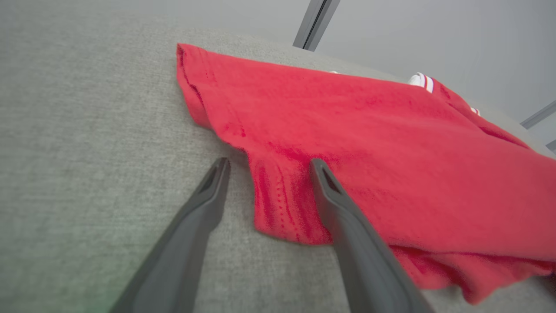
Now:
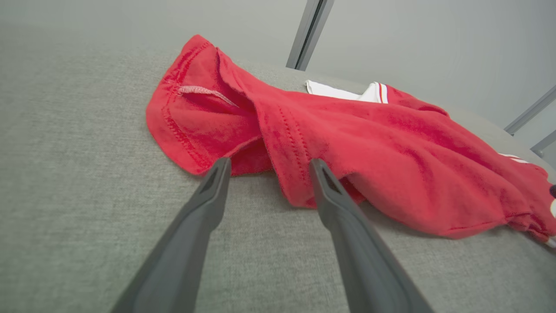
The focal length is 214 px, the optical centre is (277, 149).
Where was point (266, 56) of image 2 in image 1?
[273, 27]
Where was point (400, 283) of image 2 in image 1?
on the gripper
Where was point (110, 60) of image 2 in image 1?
[47, 21]
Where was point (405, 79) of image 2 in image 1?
[423, 70]
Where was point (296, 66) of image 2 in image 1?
[304, 45]
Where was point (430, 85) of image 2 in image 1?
[448, 80]
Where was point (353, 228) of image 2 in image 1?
on the gripper
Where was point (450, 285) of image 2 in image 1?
out of view
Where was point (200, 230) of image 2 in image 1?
on the gripper
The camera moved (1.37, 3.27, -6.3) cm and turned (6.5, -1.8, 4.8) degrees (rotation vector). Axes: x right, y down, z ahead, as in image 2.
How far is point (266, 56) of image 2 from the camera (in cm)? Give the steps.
In image 1: (273, 27)
Lens distortion: small
Corrected for the turn = (273, 27) rotated by (-6.5, 1.8, -4.8) degrees = (271, 58)
Parallax in x = 271 - 266 = 5 px, too small to triangulate
Estimated depth ~ 59.9 cm
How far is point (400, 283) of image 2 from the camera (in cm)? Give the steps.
In image 1: it moves with the camera, so can't triangulate
Estimated depth ~ 5.4 cm
